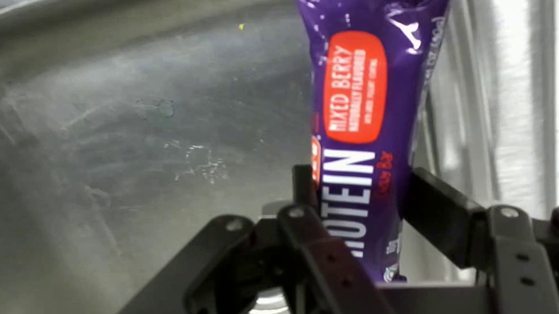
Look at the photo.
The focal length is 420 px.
I need the length of the red label located at (356,77). Tell me briefly.
Answer: close to 3.6 centimeters
Grasp planning: width of the red label located at (356,77)? Tell me briefly.
Answer: That'd be about 1.9 centimeters.
